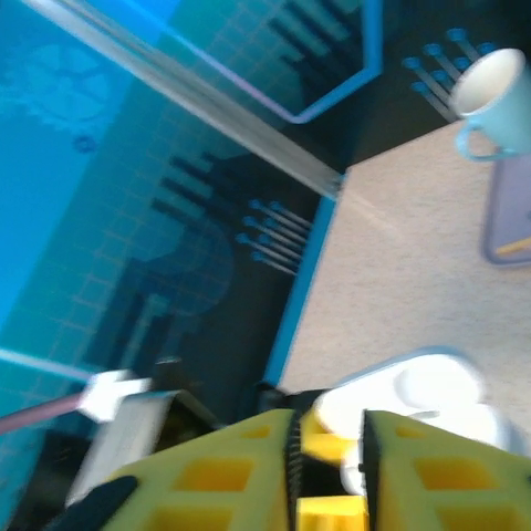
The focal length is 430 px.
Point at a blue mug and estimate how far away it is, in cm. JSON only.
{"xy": [501, 100], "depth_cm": 44.8}
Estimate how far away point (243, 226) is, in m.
0.818
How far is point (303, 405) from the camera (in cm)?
19.0
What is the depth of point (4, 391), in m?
0.586
